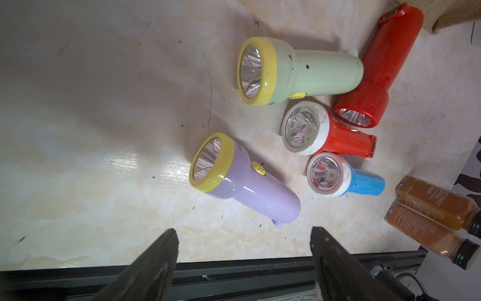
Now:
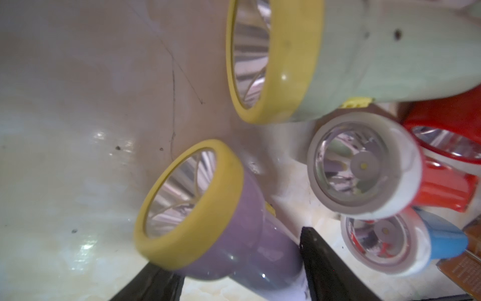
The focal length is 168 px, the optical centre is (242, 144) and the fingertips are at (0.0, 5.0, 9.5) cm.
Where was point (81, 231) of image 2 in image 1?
[157, 177]
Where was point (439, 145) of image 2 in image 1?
[353, 120]
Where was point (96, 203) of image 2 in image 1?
[167, 158]
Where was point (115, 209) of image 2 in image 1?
[176, 163]
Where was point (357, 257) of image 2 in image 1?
[315, 190]
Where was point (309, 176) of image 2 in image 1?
[283, 140]
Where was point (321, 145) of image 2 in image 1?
[288, 120]
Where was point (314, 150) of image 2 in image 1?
[285, 124]
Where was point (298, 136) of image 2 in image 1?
[276, 118]
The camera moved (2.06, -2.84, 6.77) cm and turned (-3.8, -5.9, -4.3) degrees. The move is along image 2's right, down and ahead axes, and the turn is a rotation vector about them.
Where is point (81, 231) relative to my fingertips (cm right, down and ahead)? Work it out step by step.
Match in image 1: (157, 177)
Lens distortion: small
Without the rotation = (157, 177) rotated by (3.8, 5.9, 4.3) degrees = (177, 159)
Shift in x = 177 - 81 = 96 px
Pixels from centre = 177 - 242 = -65 px
Depth = (focal length * move right - pixels from centre * move ahead) / shift = (168 * 2.06 - (-65) * 6.77) / 96 = (346.08 - (-440.05)) / 96 = 786.13 / 96 = 8.2 cm
Right of the camera: about -7.9 cm
Down from the camera: about 4.0 cm
From the fingertips = (right, down, depth) - fingertips = (-7.9, 4.0, 8.2) - (0.0, 5.0, 9.5) = (-7.9, -1.0, -1.3) cm
Between the fingers? no
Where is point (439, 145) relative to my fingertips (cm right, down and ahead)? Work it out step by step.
Match in image 1: (353, 120)
Lens distortion: small
Without the rotation = (353, 120) rotated by (3.8, 5.9, 4.3) degrees = (383, 116)
Shift in x = 383 - 439 = -56 px
Pixels from centre = 383 - 242 = 141 px
Depth = (focal length * move right - pixels from centre * move ahead) / shift = (168 * 2.06 - 141 * 6.77) / (-56) = (346.08 - 954.57) / (-56) = -608.49 / (-56) = 10.9 cm
Right of the camera = (x - centre x) * depth / focal length = (439 - 242) * 10.9 / 168 = 12.8 cm
Down from the camera = (y - centre y) * depth / focal length = (145 - 144) * 10.9 / 168 = 0.1 cm
From the fingertips = (right, down, depth) - fingertips = (12.8, 0.1, 10.9) - (0.0, 5.0, 9.5) = (12.8, -4.9, 1.4) cm
Between the fingers? no
